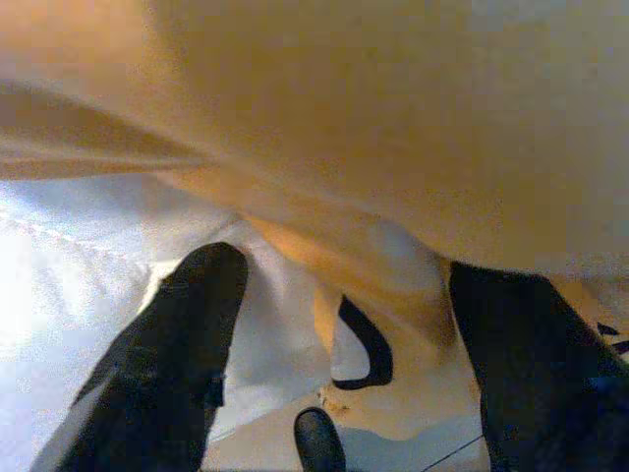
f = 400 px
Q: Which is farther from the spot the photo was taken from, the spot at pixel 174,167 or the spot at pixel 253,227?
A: My answer is the spot at pixel 253,227.
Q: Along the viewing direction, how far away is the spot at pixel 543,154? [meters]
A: Roughly 0.062 m from the viewpoint.
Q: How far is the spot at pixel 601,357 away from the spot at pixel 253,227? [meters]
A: Approximately 0.074 m.
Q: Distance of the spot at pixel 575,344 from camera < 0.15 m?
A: yes
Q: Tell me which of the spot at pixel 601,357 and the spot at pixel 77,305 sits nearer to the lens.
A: Looks like the spot at pixel 601,357.
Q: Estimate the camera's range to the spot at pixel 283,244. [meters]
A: It's about 0.092 m away.
